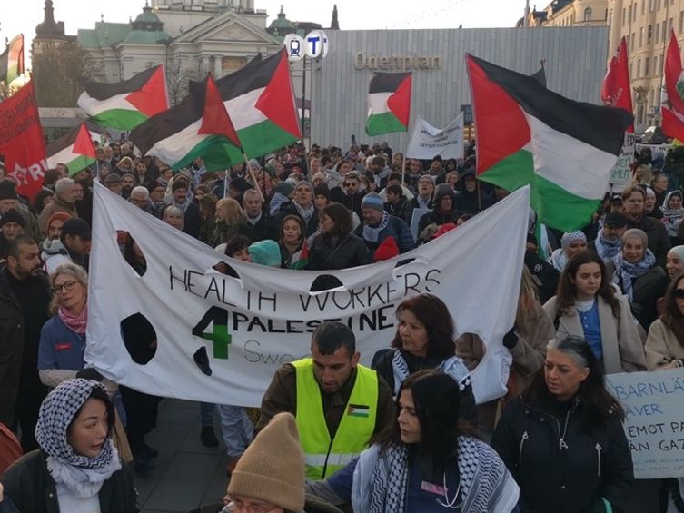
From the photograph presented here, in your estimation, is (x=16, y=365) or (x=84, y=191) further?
(x=84, y=191)

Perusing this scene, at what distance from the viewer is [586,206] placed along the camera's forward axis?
631 cm

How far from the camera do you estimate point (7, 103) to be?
9.84m

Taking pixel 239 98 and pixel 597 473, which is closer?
pixel 597 473

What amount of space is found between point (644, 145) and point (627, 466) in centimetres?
2092

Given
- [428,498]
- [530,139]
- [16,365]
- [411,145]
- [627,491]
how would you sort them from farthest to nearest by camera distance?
1. [411,145]
2. [530,139]
3. [16,365]
4. [627,491]
5. [428,498]

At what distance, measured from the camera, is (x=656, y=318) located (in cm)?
617

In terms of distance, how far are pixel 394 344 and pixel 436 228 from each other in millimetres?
3747

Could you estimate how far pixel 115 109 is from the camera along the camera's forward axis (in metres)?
12.7

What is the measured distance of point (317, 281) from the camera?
15.7ft

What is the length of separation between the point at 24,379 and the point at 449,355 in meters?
2.85

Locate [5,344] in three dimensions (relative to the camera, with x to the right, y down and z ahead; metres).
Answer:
(-2.03, 0.53, 4.99)

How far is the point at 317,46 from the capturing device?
25.0 m

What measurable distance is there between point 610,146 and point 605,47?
87.0 feet

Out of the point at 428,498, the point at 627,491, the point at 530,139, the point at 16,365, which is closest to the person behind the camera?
the point at 428,498

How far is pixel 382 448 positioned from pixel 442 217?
6.79 metres

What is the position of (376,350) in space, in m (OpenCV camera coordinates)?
(0.19, 0.52, 4.77)

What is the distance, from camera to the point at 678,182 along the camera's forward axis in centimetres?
1419

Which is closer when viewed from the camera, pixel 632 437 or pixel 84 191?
pixel 632 437

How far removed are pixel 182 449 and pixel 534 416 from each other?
3455 mm

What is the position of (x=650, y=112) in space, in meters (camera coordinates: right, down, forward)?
(25.06, -11.79, 72.39)

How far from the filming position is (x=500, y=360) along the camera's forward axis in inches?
180

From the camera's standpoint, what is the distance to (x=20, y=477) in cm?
280
